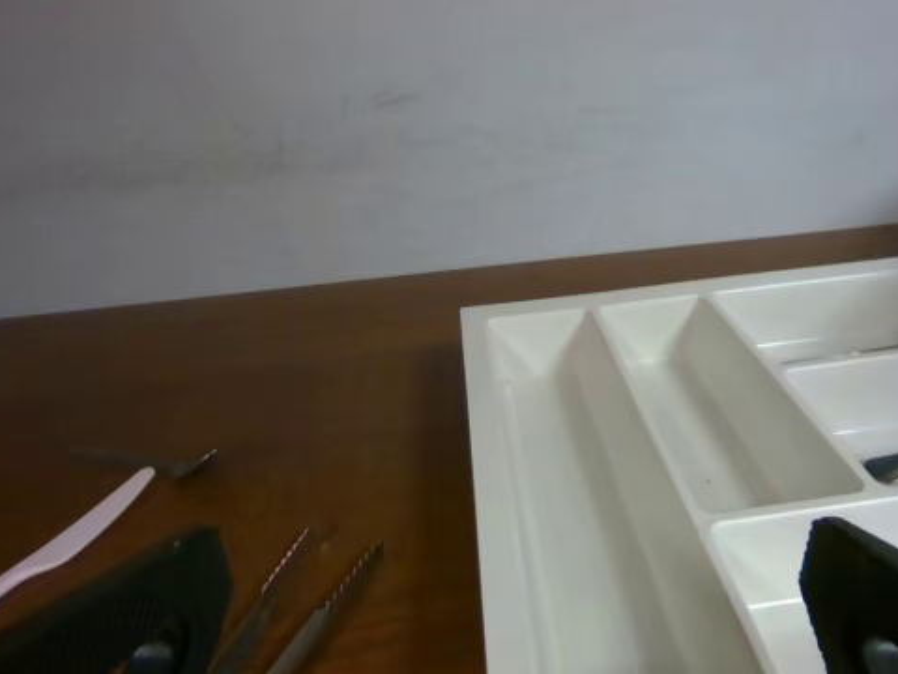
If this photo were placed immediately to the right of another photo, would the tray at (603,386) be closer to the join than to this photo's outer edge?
no
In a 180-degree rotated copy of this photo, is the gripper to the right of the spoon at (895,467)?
yes
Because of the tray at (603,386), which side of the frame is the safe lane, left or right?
left
